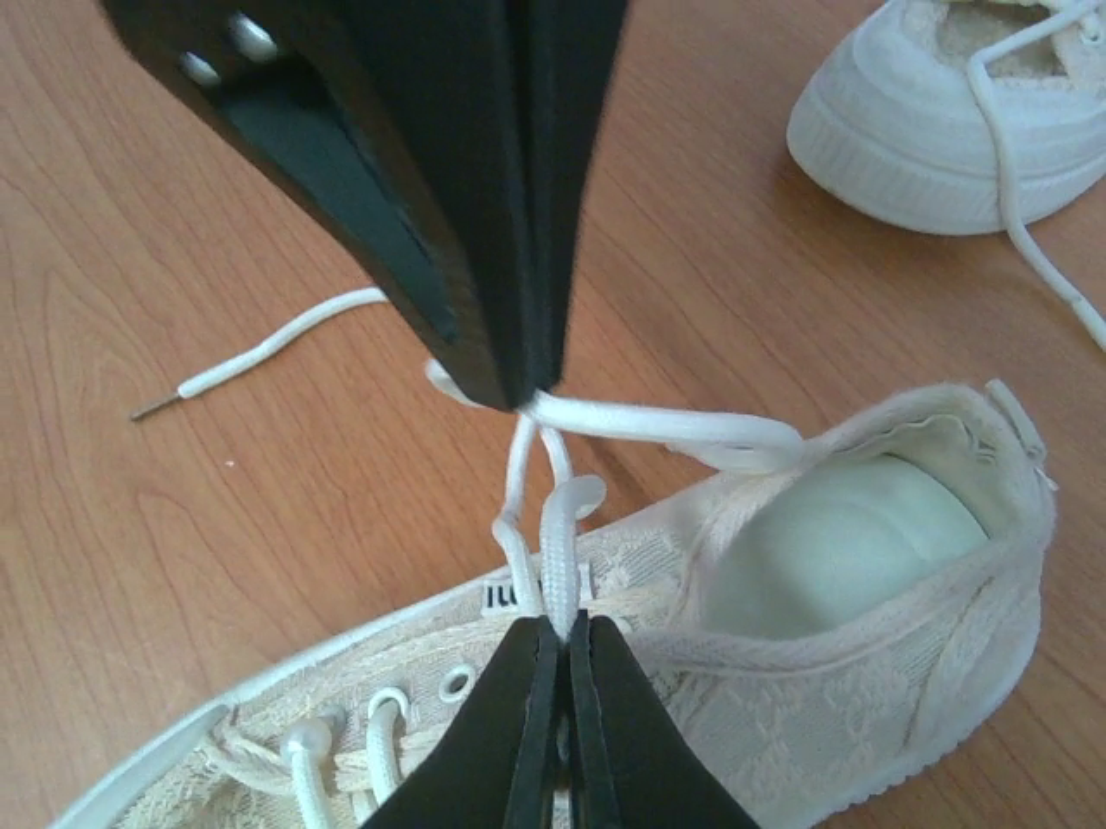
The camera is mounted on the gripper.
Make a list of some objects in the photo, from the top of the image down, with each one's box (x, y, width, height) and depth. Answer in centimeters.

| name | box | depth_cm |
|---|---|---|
| white shoe | [786, 0, 320, 349] | 21.7 |
| white shoe | [55, 383, 999, 446] | 14.1 |

